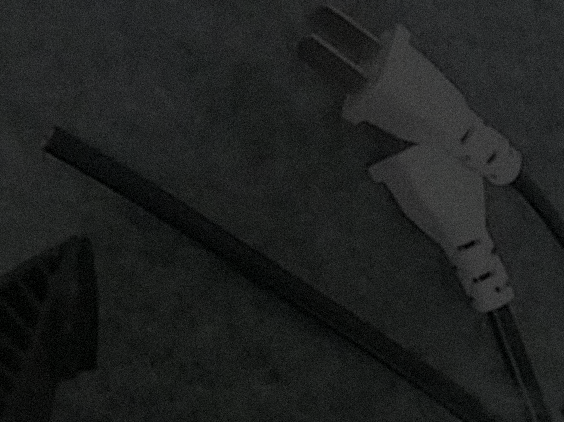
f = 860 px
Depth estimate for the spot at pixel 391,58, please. 16.6 centimetres.
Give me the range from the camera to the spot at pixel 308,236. 17.4 centimetres.
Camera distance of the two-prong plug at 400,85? 16.6 centimetres.
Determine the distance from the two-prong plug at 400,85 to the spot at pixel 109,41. 5.7 centimetres.
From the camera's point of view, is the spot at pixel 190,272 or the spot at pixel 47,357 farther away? The spot at pixel 190,272.
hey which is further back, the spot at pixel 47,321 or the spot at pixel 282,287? The spot at pixel 282,287.
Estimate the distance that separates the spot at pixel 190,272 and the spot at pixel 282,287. 1.8 centimetres.
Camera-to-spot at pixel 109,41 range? 16.6 centimetres.
